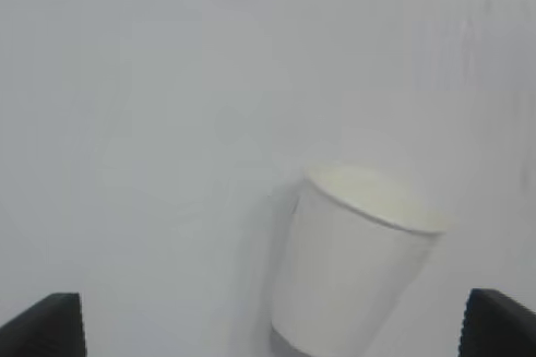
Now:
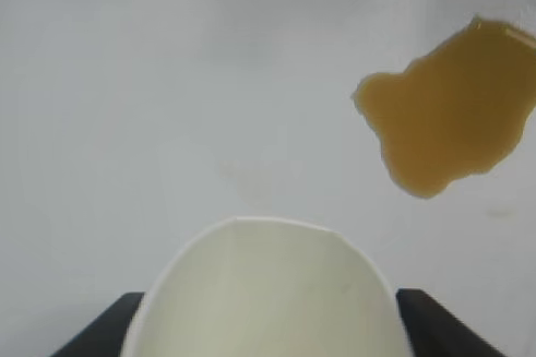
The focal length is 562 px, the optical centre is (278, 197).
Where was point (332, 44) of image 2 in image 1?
out of view
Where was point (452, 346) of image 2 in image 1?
on the gripper
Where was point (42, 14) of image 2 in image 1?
out of view
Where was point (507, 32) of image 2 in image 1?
out of view
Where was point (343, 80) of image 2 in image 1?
out of view
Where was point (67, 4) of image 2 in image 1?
out of view
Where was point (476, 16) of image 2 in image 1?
out of view
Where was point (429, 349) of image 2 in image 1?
on the gripper
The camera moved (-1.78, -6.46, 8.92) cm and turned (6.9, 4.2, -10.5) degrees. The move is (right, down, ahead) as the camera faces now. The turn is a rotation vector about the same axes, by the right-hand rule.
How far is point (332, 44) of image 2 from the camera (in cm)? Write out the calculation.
Match in image 1: out of view, so can't triangulate
Depth by eye ≈ 22.6 cm
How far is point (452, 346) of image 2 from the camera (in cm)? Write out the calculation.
Match in image 1: it moves with the camera, so can't triangulate
Depth by eye ≈ 9.4 cm
